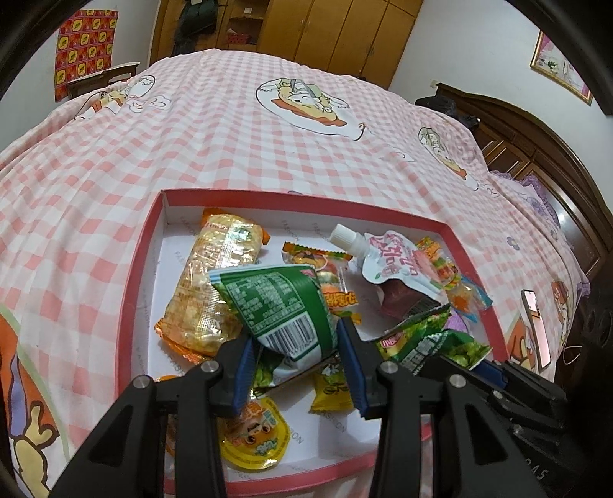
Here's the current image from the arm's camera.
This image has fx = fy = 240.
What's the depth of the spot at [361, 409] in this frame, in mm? approximately 68mm
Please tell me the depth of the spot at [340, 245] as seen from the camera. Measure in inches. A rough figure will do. approximately 6in
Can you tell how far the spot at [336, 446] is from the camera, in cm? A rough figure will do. approximately 10cm
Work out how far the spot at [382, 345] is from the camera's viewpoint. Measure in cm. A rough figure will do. approximately 13cm
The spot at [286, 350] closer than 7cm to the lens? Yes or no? no
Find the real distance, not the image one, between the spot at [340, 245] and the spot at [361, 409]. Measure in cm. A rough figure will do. approximately 11cm
